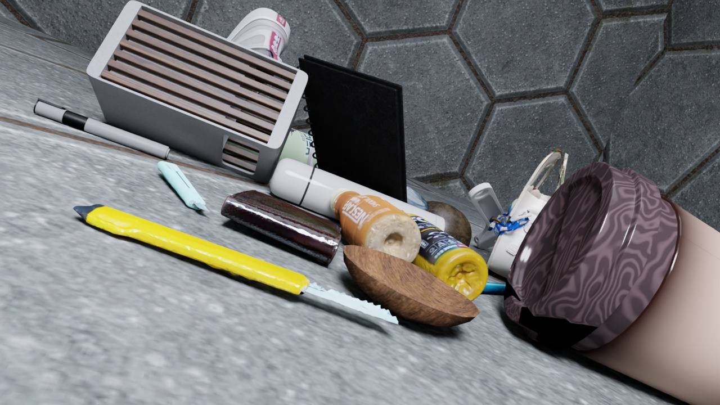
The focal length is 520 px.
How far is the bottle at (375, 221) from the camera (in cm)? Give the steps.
Edges: (332, 209), (421, 236)
True size across the view: about 9.8 cm
Size in pixels = sqrt((421 - 332)^2 + (236 - 209)^2) = 93 px
Distance from the camera = focal length * true size / size in pixels = 520 * 9.8 / 93 = 54.8 cm
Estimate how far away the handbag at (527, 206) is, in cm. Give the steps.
Edges: (562, 151), (491, 271)
True size across the view: about 20.2 cm
Size in pixels = sqrt((562 - 491)^2 + (271 - 151)^2) = 139 px
Distance from the camera = focal length * true size / size in pixels = 520 * 20.2 / 139 = 75.6 cm
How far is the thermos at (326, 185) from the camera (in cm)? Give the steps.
Edges: (276, 163), (445, 229)
True size across the view: about 23.0 cm
Size in pixels = sqrt((445 - 276)^2 + (229 - 163)^2) = 181 px
Distance from the camera = focal length * true size / size in pixels = 520 * 23.0 / 181 = 66.1 cm
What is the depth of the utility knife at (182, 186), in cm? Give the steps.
Edges: (162, 161), (201, 210)
True size across the view: about 5.7 cm
Size in pixels = sqrt((201 - 162)^2 + (210 - 161)^2) = 63 px
Distance from the camera = focal length * true size / size in pixels = 520 * 5.7 / 63 = 47.0 cm
